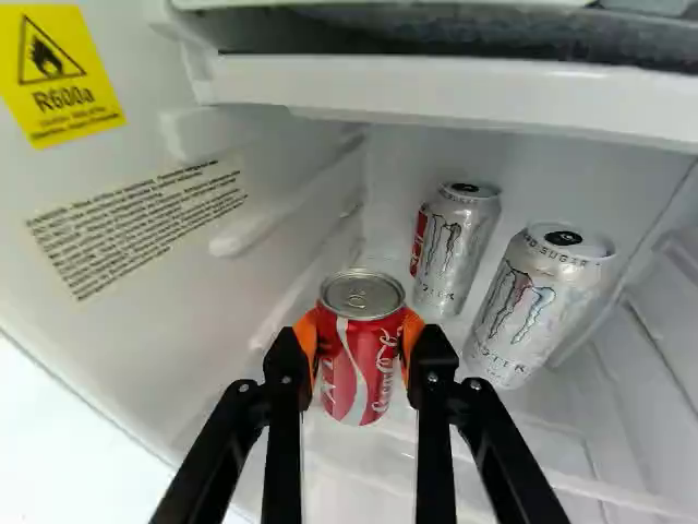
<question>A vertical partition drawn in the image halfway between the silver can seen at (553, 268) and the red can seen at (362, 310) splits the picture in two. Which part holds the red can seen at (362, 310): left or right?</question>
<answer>left</answer>
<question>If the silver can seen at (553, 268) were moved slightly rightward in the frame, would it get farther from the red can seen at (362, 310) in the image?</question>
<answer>yes</answer>
